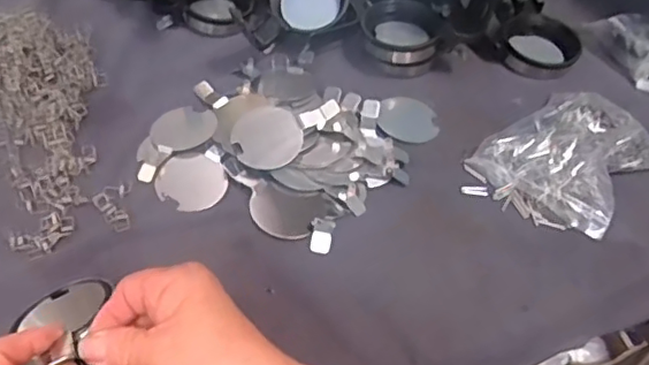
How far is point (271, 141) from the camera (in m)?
0.498
